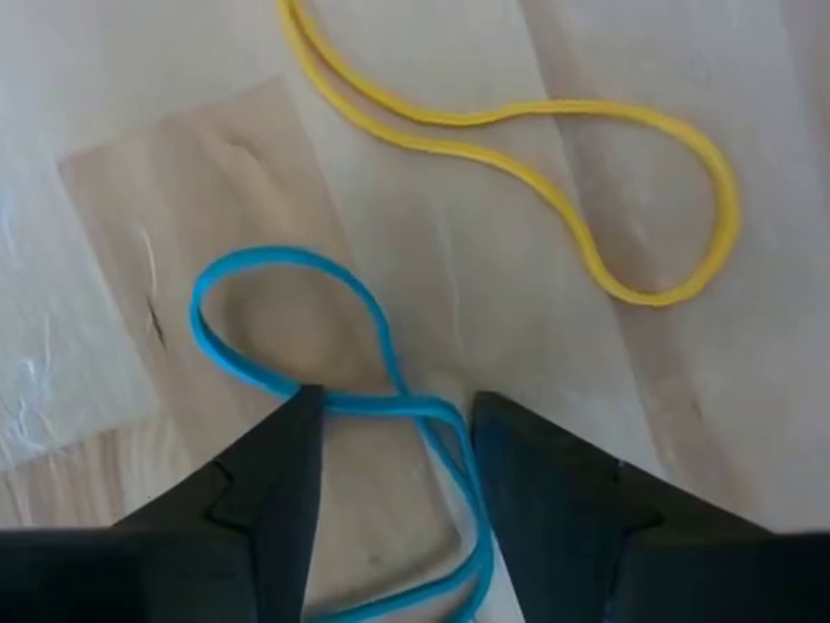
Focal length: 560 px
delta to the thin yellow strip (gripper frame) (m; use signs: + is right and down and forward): 0.06, -0.04, 0.00
